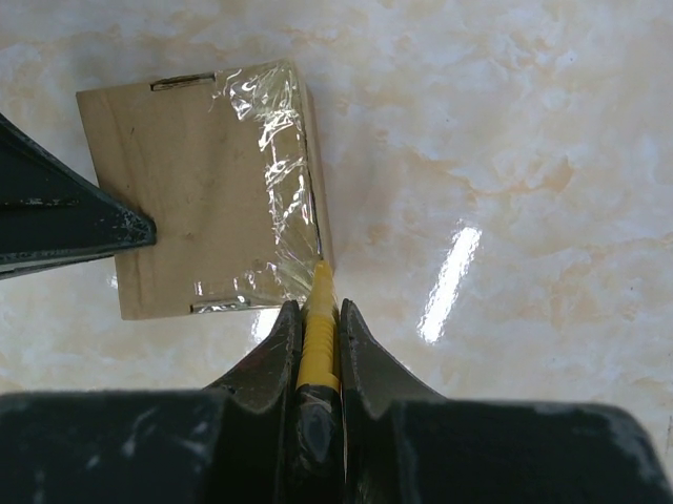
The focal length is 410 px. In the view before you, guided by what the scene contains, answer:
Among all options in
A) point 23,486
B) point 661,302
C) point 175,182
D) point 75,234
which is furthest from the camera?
point 661,302

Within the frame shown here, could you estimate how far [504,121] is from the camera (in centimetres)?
23.8

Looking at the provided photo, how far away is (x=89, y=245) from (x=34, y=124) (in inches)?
5.07

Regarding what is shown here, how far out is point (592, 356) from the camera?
261mm

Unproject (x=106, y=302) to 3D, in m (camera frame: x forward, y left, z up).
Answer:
(0.265, 0.149, -0.031)

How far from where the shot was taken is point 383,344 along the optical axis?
264mm

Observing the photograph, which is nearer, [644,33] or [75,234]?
[75,234]

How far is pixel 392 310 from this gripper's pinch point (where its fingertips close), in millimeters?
119

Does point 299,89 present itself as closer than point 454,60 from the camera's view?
Yes

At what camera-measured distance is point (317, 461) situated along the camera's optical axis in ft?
0.275

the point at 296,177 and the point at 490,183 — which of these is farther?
the point at 490,183

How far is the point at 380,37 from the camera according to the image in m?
0.232

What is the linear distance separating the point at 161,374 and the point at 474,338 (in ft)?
0.677

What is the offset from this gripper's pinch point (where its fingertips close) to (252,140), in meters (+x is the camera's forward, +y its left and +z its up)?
(0.039, 0.034, 0.073)

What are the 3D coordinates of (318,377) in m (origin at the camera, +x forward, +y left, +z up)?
(0.095, 0.004, -0.028)

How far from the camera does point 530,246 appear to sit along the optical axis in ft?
0.822

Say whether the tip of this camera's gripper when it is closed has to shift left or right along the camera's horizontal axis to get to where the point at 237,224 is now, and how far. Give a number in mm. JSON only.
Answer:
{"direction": "left", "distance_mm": 43}

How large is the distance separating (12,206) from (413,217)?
19.5cm

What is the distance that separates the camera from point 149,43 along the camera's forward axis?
0.776 feet

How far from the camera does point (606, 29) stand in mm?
228

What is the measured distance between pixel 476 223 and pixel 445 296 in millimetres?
49

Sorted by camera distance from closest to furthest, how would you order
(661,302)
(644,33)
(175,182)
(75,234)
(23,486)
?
(23,486) → (75,234) → (175,182) → (644,33) → (661,302)

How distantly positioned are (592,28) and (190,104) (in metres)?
0.222

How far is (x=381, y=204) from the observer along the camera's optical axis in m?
0.249

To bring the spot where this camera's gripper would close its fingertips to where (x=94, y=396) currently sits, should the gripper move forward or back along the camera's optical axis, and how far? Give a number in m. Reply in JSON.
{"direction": "back", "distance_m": 0.114}

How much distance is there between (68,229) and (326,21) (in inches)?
6.80

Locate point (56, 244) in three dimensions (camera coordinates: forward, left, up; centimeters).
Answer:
(16.5, 11.3, 0.5)
